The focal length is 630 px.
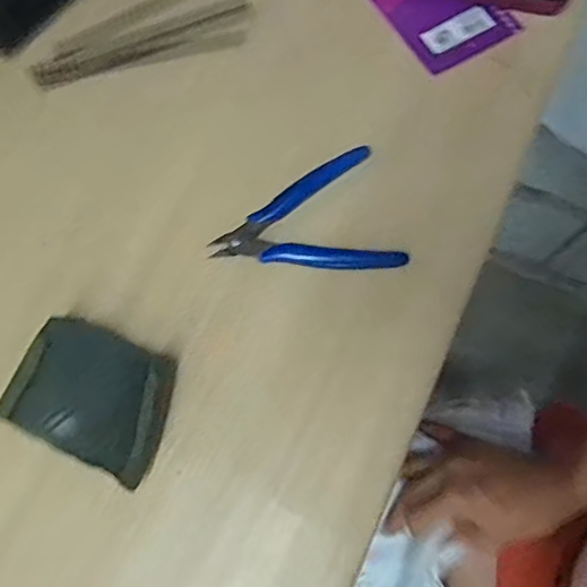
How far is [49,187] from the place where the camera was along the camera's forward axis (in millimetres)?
423

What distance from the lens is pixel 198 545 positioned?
0.37m

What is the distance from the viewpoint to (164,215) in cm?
41.8

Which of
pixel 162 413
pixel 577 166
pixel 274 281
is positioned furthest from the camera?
pixel 577 166

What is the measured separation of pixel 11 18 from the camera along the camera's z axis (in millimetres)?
460

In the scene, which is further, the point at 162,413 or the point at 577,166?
the point at 577,166

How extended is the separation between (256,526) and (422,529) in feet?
0.58

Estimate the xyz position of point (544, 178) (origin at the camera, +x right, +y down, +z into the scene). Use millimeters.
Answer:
(384, -181, 1000)

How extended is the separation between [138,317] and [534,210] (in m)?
0.85

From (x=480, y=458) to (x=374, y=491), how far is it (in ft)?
0.53

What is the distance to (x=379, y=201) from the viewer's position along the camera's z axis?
0.42 metres

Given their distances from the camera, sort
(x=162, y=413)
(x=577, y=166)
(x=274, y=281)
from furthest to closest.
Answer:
(x=577, y=166), (x=274, y=281), (x=162, y=413)

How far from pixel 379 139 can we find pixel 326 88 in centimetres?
5.3

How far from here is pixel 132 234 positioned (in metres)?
0.42

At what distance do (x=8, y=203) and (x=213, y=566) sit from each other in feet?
0.88

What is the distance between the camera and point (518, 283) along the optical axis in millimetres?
1375

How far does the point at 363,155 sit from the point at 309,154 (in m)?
0.04

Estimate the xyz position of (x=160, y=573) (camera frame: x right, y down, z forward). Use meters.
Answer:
(-0.078, 0.160, 0.363)

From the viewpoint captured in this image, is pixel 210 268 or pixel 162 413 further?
pixel 210 268

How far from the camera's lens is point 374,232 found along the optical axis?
1.368 ft

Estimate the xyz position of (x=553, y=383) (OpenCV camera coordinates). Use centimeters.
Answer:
(52.0, 18.0, 132.3)

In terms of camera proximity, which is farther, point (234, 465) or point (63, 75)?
point (63, 75)

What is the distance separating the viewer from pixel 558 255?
3.855ft
